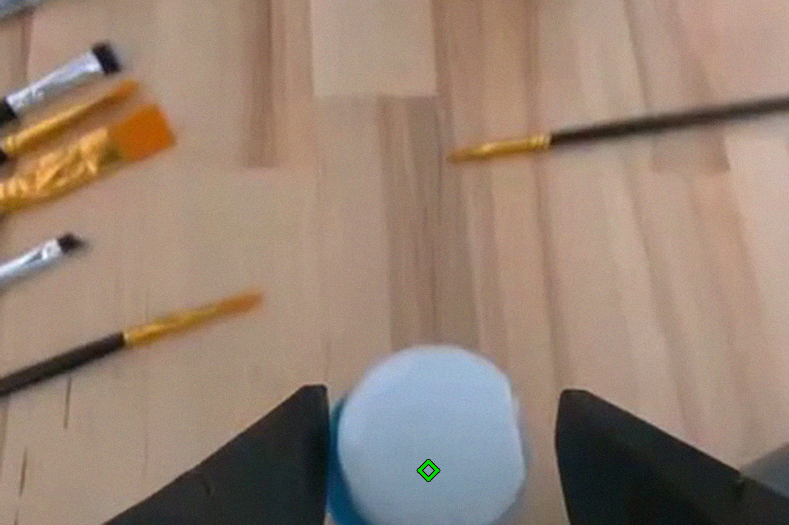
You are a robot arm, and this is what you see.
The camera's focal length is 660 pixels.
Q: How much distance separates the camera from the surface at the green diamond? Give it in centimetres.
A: approx. 9.4 cm
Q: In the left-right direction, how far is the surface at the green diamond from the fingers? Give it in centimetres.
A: left: 0.5 cm
